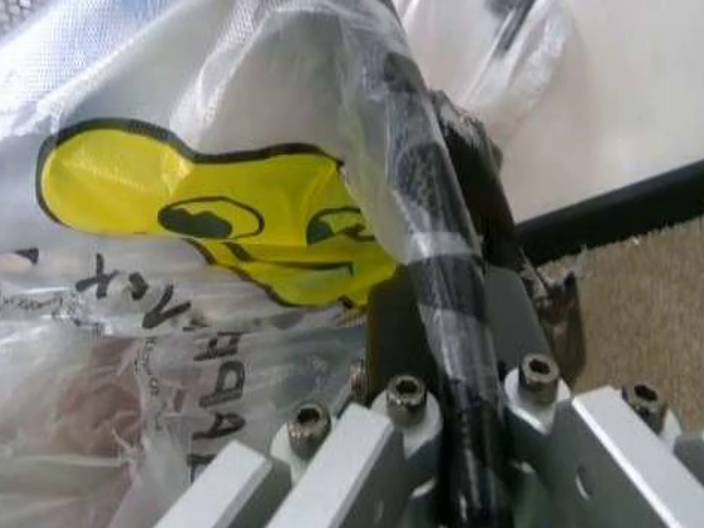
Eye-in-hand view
Seen from the camera, of the yellow logo at 206,217 and the spot at pixel 591,310 the further one is the spot at pixel 591,310.
The depth of the spot at pixel 90,66 is 4.0in.
Of the two, the spot at pixel 625,463 and the spot at pixel 413,341, the one nearest the camera is the spot at pixel 625,463.
From the look of it, the spot at pixel 325,198 is 4.6in from the camera.
The segment joining the spot at pixel 413,341 and the yellow logo at 206,217 has a length of 2.1in.
The Euclidean distance from the spot at pixel 76,213 to the spot at pixel 591,310 measures 18.2in.
The segment joining the spot at pixel 90,66 and the spot at pixel 625,463 has a length of 4.4in.
